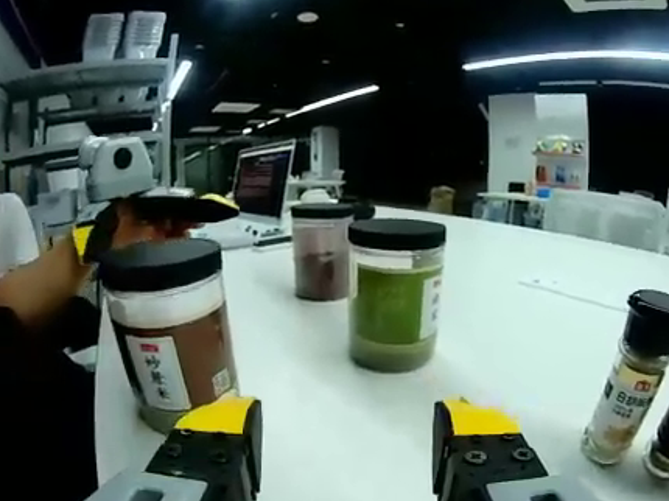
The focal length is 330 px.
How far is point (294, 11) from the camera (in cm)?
266.7
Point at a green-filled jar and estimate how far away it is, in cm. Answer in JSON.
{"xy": [395, 254], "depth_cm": 24.2}
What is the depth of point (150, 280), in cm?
15.0
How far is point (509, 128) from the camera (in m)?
4.836
